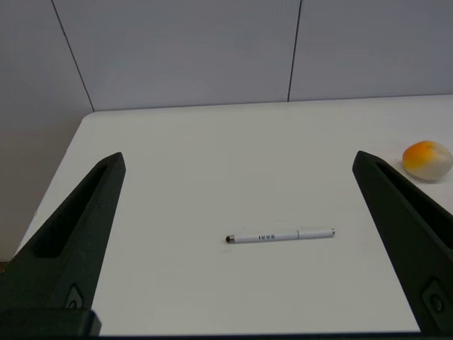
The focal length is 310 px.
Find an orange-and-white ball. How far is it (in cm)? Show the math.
Location: (426, 156)
Edges: (417, 177), (437, 143)
Size in pixels = √((437 − 417)² + (177 − 143)²) = 39 px
Physical size ≈ 5.7 cm
Distance = focal length × physical size / size in pixels = 310 × 5.7 / 39 = 45.3 cm
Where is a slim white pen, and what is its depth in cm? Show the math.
Location: (319, 234)
Edges: (225, 239), (335, 232)
Size in pixels = √((335 − 225)² + (239 − 232)²) = 110 px
Physical size ≈ 14.2 cm
Distance = focal length × physical size / size in pixels = 310 × 14.2 / 110 = 40.0 cm
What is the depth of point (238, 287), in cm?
35.4
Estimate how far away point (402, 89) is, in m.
0.620
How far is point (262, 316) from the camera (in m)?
0.330
